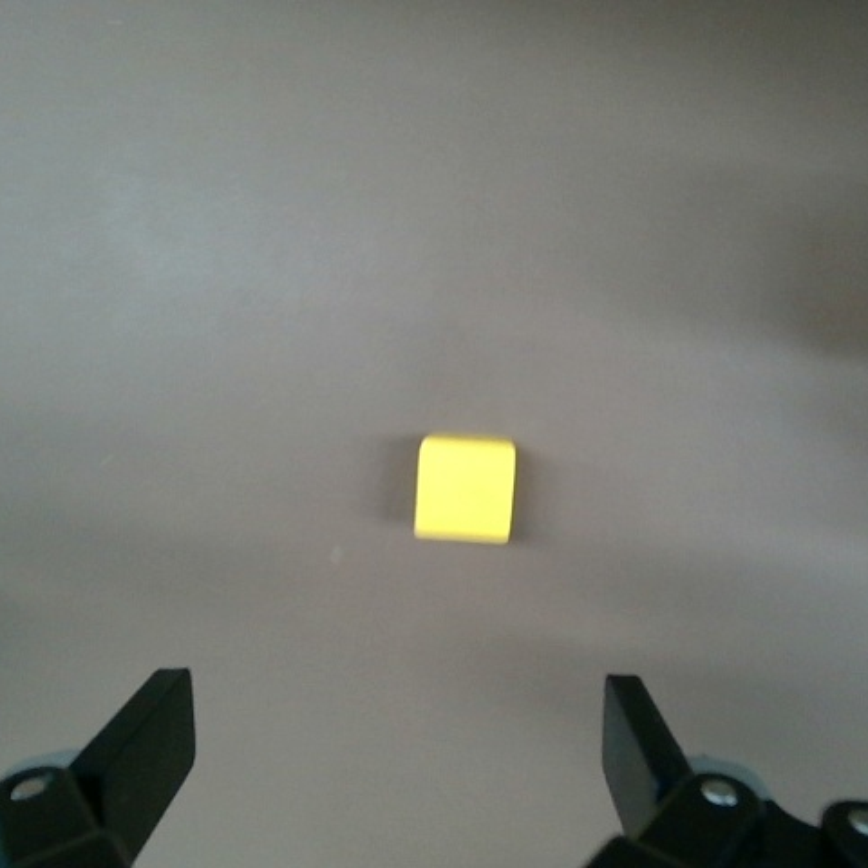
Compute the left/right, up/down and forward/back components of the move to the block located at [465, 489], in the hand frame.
right: 2.0 centimeters / up: 0.9 centimeters / forward: 20.4 centimeters
